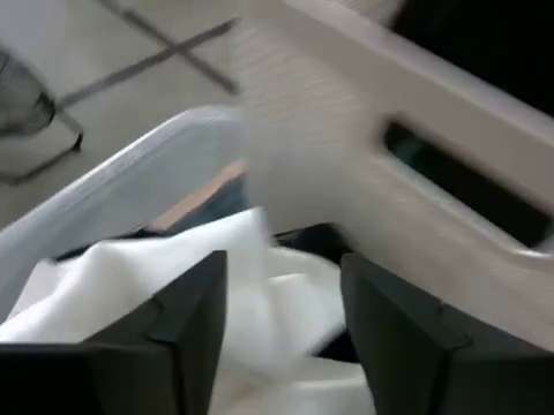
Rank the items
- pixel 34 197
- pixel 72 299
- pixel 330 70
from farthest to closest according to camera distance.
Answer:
pixel 34 197
pixel 330 70
pixel 72 299

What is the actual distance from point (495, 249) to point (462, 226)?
0.016 m

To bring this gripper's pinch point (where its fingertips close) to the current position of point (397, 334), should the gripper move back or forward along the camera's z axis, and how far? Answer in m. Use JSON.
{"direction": "back", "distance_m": 0.036}

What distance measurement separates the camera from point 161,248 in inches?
5.27

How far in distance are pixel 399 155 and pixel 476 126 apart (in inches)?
1.60

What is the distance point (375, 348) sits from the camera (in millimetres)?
84

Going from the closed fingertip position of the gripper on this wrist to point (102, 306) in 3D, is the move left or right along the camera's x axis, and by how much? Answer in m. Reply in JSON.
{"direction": "left", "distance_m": 0.062}

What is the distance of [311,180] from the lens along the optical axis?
0.225 meters

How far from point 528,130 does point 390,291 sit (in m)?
0.086

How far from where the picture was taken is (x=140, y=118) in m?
1.564

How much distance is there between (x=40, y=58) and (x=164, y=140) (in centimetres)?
199.3

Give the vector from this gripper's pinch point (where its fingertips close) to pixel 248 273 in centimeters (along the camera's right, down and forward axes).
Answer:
(-1.3, 0.5, 3.1)

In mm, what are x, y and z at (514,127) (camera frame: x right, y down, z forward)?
(79, -27, 129)

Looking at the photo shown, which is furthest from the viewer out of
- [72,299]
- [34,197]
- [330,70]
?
[34,197]

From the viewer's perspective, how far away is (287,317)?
14.7 centimetres

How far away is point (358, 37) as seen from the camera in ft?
0.488

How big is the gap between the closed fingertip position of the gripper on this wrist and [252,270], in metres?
0.035

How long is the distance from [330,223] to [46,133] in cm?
157.9

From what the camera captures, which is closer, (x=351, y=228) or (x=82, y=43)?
(x=351, y=228)

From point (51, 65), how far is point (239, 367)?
6.679 ft

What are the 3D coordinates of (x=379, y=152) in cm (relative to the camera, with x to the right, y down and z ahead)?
(4.7, -2.5, 17.7)

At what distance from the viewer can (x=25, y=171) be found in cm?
132.2

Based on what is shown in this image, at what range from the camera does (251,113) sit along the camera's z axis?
0.227 metres

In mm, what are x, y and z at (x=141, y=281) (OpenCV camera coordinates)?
(-48, 26, 128)

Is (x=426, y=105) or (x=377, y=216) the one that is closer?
(x=426, y=105)

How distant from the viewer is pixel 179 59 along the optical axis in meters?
1.848

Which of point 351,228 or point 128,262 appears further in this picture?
point 351,228
